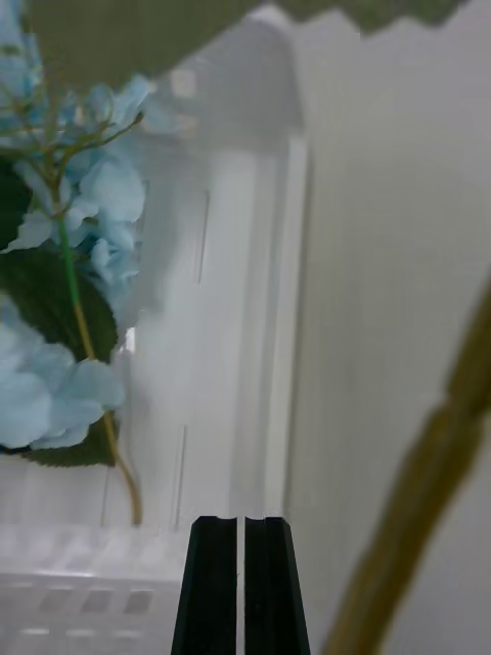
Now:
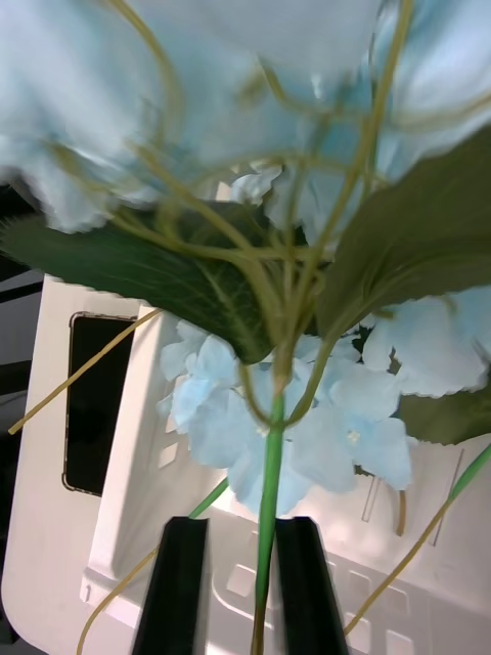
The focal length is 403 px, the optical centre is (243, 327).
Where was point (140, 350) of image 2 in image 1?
out of view
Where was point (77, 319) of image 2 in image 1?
out of view
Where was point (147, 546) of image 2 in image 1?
out of view
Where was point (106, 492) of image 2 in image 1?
out of view
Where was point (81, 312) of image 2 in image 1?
out of view
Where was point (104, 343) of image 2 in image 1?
out of view
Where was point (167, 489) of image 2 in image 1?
out of view
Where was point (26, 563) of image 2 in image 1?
out of view
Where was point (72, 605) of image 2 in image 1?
out of view
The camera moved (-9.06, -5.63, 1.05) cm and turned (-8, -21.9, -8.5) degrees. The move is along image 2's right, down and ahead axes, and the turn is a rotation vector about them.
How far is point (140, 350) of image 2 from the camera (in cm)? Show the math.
Same point in image 1: out of view, so can't triangulate
Depth by eye ≈ 23.2 cm
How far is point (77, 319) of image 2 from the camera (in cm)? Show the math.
Same point in image 1: out of view, so can't triangulate
Depth by eye ≈ 37.0 cm
